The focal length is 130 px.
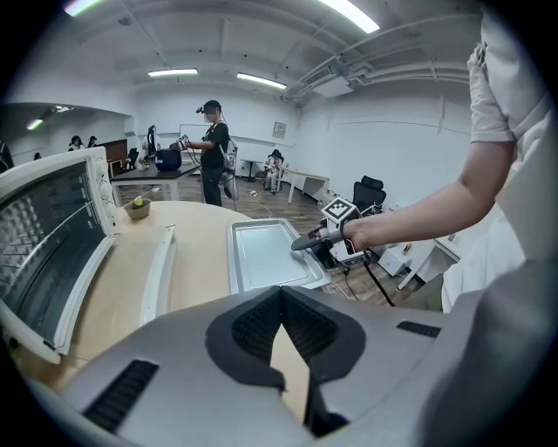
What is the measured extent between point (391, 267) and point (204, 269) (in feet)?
6.534

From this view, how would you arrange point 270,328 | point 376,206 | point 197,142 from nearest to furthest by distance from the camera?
point 270,328 → point 197,142 → point 376,206

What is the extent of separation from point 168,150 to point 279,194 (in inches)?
117.60

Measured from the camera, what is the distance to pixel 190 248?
1.001ft

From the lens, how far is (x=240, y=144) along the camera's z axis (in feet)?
13.184

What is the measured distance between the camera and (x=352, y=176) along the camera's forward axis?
242.7cm

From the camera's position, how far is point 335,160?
2.828 metres

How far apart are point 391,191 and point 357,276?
4.884ft

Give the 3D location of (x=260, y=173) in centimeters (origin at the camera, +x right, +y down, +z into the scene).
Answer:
(-73.0, -186.9, 469.2)

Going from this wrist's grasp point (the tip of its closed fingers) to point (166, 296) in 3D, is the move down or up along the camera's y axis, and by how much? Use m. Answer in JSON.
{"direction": "down", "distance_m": 0.072}

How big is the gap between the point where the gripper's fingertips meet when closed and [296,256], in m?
0.255

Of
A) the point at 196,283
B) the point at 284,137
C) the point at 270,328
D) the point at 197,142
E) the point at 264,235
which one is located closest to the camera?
the point at 270,328

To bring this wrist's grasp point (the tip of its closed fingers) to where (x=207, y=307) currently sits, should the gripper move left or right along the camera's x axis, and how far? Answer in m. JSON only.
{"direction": "left", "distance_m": 0.052}

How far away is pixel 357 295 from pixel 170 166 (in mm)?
2304

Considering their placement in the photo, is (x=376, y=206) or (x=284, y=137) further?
(x=284, y=137)

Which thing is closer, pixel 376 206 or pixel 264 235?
pixel 264 235

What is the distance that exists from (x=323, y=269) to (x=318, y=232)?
0.300 feet

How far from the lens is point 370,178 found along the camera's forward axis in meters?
1.702

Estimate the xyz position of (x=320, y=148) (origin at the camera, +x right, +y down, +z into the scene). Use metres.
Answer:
(1.116, -2.059, 3.264)

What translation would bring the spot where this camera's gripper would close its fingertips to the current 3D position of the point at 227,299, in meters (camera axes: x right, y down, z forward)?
(-0.043, -0.002, -0.032)

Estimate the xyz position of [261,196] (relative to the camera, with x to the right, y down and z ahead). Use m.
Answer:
(-0.473, -0.672, 3.261)

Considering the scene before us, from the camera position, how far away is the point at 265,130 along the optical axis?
4.000m

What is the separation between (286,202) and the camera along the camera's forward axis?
3238 mm

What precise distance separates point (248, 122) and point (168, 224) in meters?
4.782

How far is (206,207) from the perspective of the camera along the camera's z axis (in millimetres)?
530

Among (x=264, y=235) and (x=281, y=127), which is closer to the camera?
(x=264, y=235)

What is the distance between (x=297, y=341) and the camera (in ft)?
0.268
